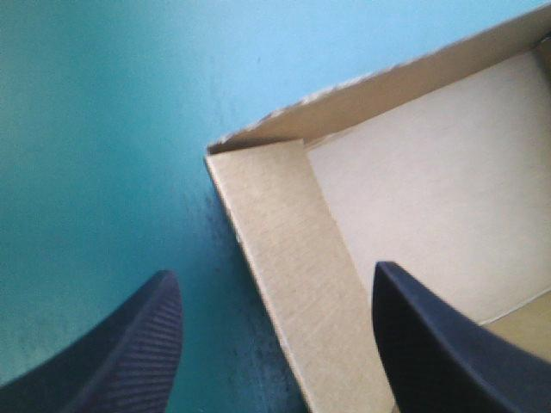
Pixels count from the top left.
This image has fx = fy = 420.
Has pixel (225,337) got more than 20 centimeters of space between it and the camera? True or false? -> True
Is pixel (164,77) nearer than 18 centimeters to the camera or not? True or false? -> False
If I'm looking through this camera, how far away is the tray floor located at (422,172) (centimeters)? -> 34.2 centimeters
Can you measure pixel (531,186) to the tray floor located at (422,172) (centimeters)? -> 8.9 centimeters
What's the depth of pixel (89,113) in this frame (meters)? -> 0.330 meters
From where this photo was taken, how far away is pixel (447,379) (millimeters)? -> 75 millimeters
